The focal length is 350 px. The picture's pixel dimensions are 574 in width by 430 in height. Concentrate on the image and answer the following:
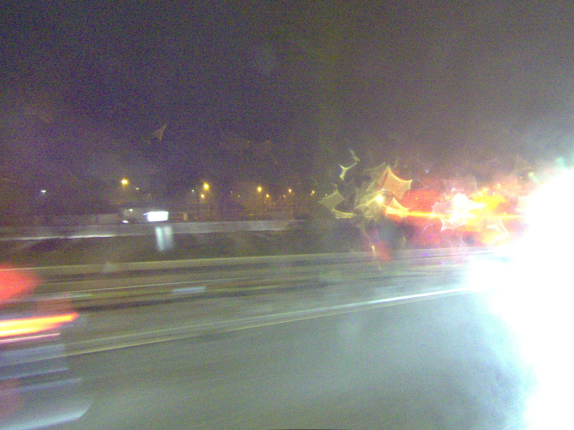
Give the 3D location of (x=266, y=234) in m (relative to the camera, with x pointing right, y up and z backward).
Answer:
(-0.65, -0.60, -11.56)

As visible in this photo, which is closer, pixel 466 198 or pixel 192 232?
pixel 192 232

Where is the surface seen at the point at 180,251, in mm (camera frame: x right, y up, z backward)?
(-2682, -895, -9214)

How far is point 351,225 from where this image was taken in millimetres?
12425

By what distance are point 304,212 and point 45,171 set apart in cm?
1066

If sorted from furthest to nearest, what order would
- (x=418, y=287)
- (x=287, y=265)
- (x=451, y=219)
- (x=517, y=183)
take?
(x=517, y=183) → (x=451, y=219) → (x=418, y=287) → (x=287, y=265)

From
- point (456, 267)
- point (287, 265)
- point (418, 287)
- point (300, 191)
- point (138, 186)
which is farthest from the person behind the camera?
point (300, 191)

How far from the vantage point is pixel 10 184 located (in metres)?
9.76

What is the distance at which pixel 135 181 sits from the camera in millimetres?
12440

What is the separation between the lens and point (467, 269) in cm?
891

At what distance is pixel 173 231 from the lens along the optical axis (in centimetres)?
1068

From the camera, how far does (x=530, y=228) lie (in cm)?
1861

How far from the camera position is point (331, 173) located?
7.22 metres

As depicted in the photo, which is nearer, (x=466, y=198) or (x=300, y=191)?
(x=300, y=191)

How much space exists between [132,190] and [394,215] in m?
9.47

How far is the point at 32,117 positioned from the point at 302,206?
478 inches

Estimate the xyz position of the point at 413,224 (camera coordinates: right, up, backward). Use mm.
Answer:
(5032, -380, -13727)

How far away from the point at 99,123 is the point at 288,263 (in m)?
7.43

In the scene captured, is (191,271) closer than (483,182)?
Yes

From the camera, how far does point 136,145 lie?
39.6ft

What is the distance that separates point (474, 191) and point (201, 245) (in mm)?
19397

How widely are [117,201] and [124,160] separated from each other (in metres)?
1.31

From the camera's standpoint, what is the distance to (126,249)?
28.1ft
